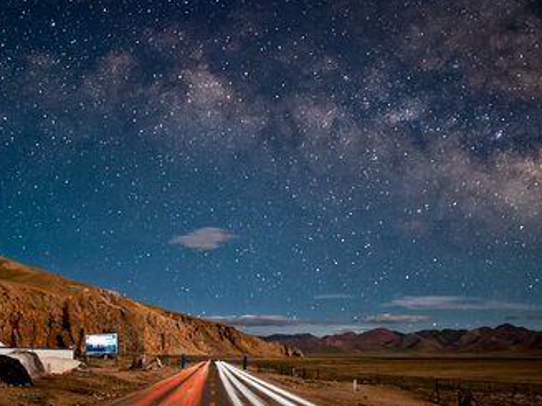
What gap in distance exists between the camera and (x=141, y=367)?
212 ft

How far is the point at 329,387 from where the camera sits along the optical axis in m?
41.8

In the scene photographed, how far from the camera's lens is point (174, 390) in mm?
31463

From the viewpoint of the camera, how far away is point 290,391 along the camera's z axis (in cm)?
3242

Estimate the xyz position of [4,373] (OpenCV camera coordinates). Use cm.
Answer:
(-1489, 955, 3063)

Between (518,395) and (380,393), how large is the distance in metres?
12.7

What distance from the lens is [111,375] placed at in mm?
48070

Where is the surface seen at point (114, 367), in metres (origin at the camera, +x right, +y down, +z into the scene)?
(-19.08, 20.04, 68.20)

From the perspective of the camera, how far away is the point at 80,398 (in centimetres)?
2721

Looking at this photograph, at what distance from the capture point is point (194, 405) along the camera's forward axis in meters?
22.2

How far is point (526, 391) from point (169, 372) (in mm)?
34045

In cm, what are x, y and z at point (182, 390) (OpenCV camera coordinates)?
(-493, 1035, 3128)

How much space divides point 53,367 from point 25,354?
22.9 ft

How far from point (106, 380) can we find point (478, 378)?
44051 mm

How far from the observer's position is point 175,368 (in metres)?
71.2

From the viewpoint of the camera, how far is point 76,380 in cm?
3874

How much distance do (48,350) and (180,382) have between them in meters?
18.5
